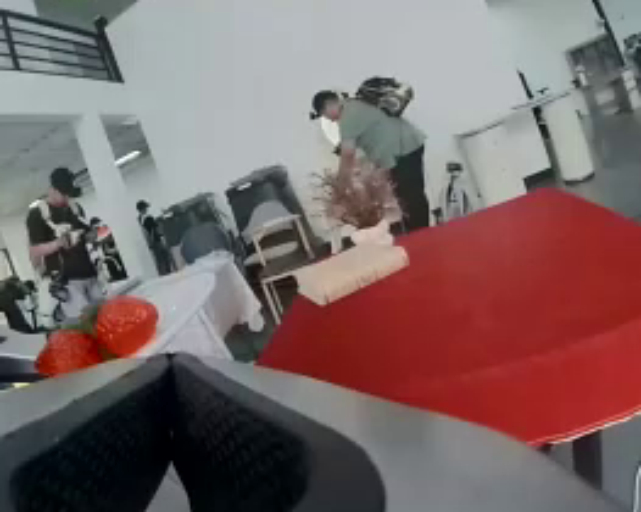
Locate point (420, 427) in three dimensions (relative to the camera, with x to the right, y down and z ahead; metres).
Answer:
(0.024, 0.038, 0.086)

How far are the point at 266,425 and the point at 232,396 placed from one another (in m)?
0.01

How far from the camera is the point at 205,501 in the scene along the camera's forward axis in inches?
3.85

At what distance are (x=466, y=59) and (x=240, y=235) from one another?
2.62 meters

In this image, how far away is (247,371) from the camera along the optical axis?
0.348ft

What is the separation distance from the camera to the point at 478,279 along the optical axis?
2.204 feet

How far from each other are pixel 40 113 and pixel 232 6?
235.8cm

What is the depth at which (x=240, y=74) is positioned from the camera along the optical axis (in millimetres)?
3487

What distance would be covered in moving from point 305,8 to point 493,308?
369.8 cm

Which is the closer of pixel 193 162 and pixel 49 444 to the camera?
pixel 49 444

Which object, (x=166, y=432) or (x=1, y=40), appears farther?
(x=1, y=40)

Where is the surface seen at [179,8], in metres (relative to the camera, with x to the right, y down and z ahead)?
(-1.442, -2.828, 3.395)

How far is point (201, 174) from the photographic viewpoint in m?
3.76

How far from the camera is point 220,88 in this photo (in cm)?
354.2

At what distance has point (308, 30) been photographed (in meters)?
3.31

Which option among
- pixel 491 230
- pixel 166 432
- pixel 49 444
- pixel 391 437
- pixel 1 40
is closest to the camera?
pixel 49 444

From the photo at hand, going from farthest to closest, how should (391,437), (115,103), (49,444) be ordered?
1. (115,103)
2. (391,437)
3. (49,444)

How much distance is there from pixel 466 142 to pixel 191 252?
255.5 cm

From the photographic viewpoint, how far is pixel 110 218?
3.22 metres

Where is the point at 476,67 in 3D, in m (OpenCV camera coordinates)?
(1.515, -1.610, 3.212)

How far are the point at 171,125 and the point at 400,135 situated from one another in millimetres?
2479

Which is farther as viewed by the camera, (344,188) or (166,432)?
(344,188)

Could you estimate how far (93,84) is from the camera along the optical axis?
124.30 inches
